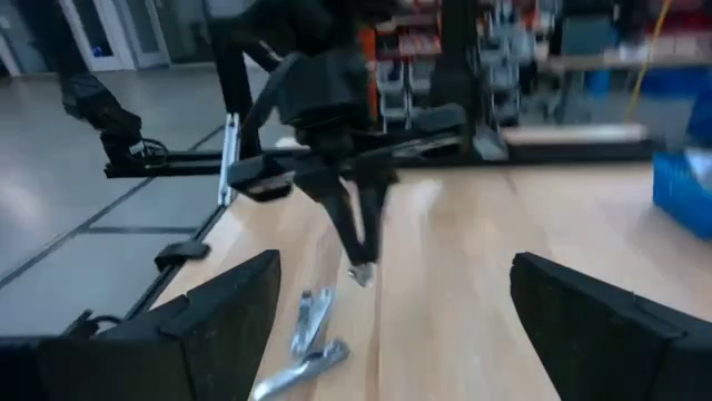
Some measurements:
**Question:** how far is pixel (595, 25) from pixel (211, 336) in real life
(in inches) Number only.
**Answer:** 89.8

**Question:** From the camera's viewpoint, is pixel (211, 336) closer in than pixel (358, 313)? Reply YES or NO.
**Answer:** YES

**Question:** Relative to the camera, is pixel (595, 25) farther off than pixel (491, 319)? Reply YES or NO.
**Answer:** YES

